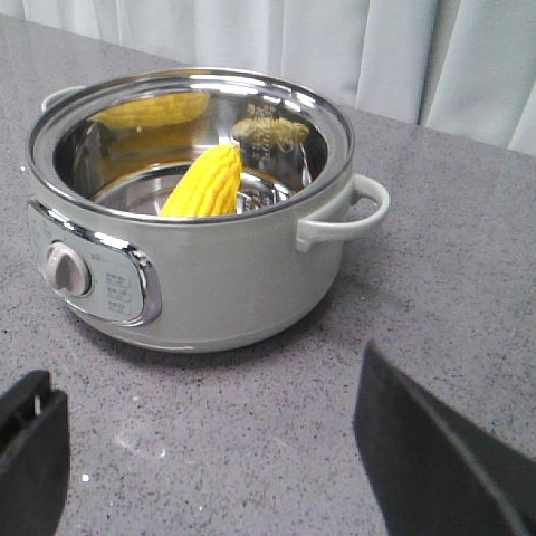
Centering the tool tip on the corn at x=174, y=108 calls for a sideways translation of 2.6 centimetres to the left.
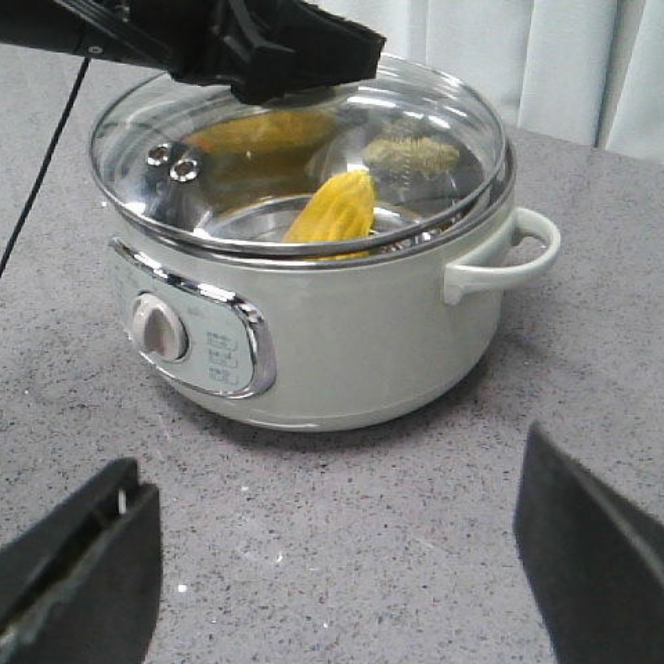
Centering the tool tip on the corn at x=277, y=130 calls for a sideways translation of 3.6 centimetres to the left.
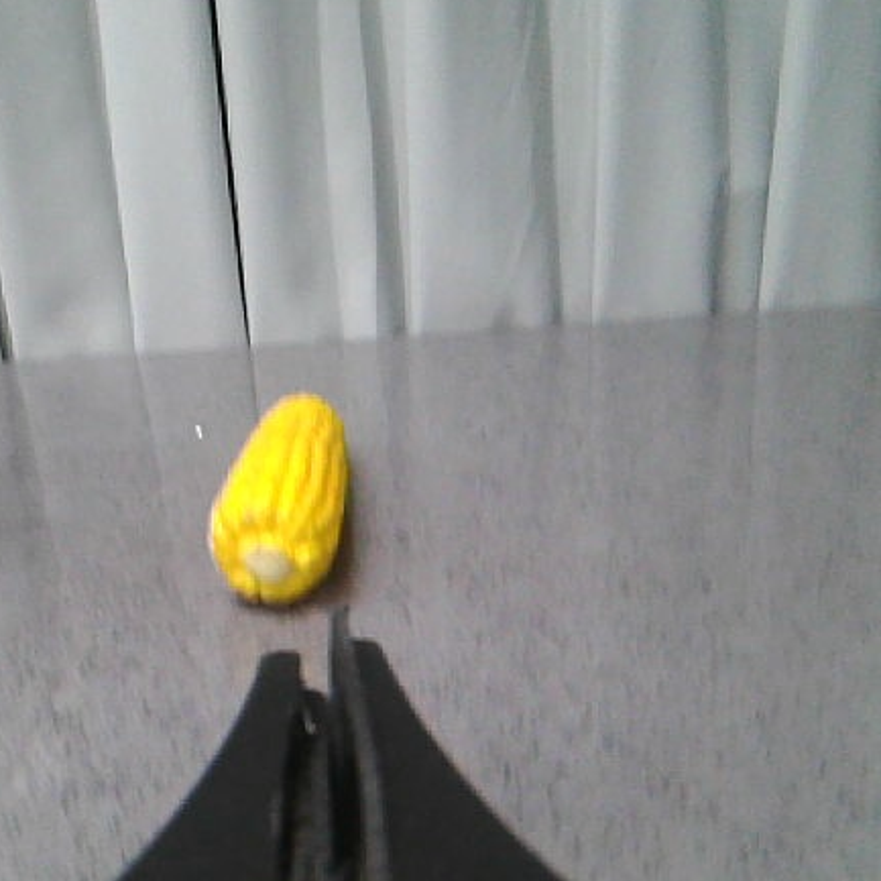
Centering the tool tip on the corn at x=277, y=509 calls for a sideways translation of 1.5 centimetres to the left.
